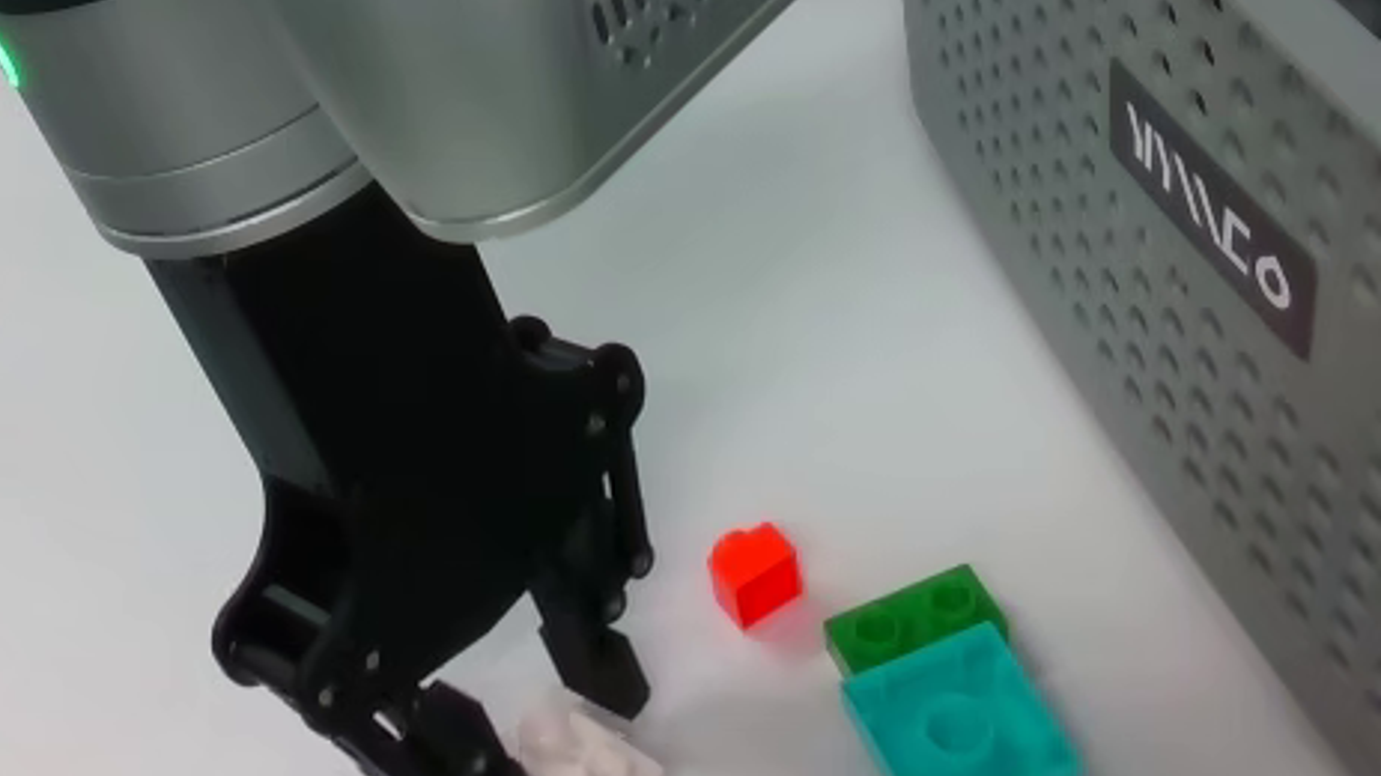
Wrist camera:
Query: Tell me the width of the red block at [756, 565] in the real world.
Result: 1.8 centimeters
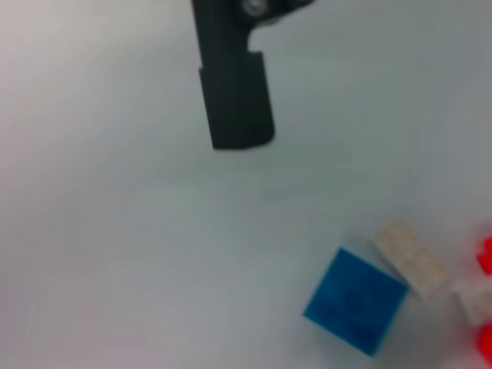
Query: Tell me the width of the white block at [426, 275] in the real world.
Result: 1.6 centimeters
